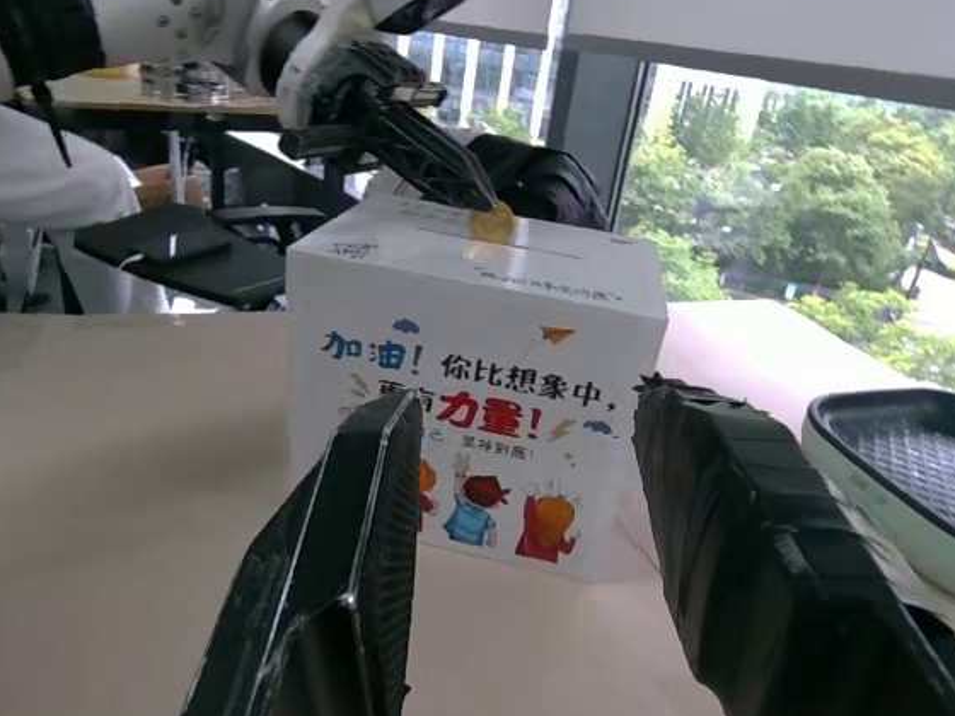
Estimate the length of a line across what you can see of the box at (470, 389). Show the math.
True size ~ 16.1 cm
Edge pixels: (434, 545), (508, 230)
Size in pixels = sqrt((508 - 434)**2 + (545 - 230)**2) = 324 px
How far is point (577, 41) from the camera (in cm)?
107.5
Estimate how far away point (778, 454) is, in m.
0.072
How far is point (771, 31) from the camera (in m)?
0.770
